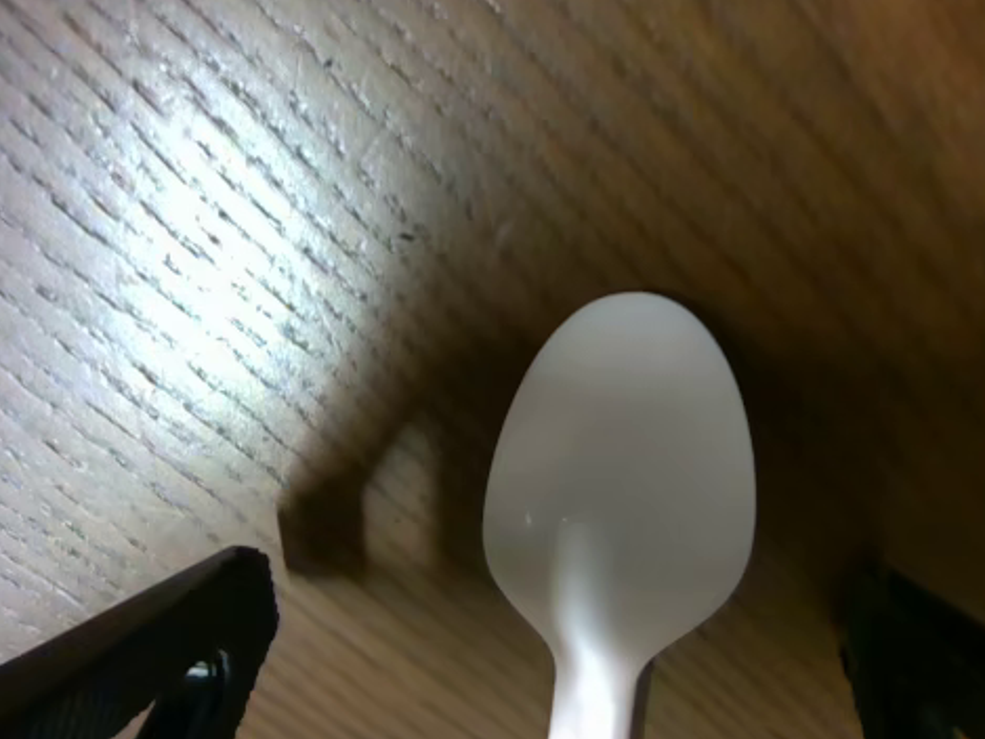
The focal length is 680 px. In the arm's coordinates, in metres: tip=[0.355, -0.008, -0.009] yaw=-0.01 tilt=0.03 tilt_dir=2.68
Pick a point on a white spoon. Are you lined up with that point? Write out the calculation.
White spoon: at (610, 500)
Where the gripper would land: (551, 610)
Error right in the image ≈ 0.007 m
Error up in the image ≈ 0.024 m
Image right, in the arm's axes = (cos(yaw), sin(yaw)) = (cos(-0.01), sin(-0.01)) = (1.000, -0.010)
Image up, in the arm's axes = (-sin(yaw), cos(yaw)) = (0.010, 1.000)
Move = error right × image right + error up × image up = 0.007 × (1.000, -0.010) + 0.024 × (0.010, 1.000) = (0.007, 0.024) m
New position = tip + move = (0.355, -0.008) + (0.007, 0.024) = (0.362, 0.016) m
Distance to move = √(0.007² + 0.024²) = 0.025 m
Lined up (within 0.02 m)? 0.025 ≥ 0.02, so no
